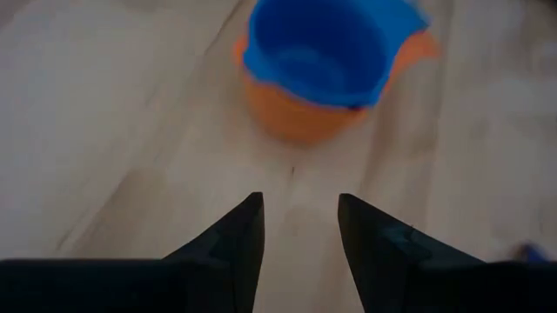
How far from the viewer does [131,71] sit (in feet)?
0.581

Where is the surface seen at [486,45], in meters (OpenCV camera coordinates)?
(0.204, -0.113, 0.276)

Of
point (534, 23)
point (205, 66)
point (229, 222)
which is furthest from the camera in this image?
point (534, 23)

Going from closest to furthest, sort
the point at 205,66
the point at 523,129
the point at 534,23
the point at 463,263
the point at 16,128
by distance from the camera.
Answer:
the point at 463,263
the point at 16,128
the point at 205,66
the point at 523,129
the point at 534,23

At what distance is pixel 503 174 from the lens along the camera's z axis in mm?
223

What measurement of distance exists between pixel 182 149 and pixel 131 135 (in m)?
0.030

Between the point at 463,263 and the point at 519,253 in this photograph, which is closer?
the point at 463,263

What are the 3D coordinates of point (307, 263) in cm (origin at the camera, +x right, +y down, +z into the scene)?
(1.6, 6.0, 16.3)

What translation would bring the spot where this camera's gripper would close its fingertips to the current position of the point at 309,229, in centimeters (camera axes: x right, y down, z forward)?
(0.7, 2.3, 6.0)

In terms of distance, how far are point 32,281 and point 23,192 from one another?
145mm

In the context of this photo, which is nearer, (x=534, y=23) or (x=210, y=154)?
(x=210, y=154)

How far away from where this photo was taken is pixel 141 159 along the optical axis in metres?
0.160

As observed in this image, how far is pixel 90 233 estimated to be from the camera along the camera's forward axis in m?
0.142

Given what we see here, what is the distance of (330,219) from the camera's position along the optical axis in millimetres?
175

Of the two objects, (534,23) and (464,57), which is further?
(534,23)

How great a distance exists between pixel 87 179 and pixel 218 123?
0.078m

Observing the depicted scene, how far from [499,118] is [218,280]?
28.7cm

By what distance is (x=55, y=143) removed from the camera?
15.2 centimetres

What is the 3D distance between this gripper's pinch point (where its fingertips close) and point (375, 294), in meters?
0.041

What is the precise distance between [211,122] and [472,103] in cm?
22.1

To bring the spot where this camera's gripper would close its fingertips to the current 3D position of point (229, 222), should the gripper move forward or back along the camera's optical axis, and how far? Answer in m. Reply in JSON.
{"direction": "back", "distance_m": 0.032}

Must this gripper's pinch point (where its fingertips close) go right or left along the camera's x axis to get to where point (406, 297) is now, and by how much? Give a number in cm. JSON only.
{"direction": "right", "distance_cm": 1.8}

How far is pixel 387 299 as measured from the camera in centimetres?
7.0

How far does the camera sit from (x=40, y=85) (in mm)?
161

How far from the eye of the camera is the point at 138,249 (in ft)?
0.473

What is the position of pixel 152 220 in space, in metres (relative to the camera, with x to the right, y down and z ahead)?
(-0.069, 0.033, 0.151)

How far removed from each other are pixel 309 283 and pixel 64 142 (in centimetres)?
15.7
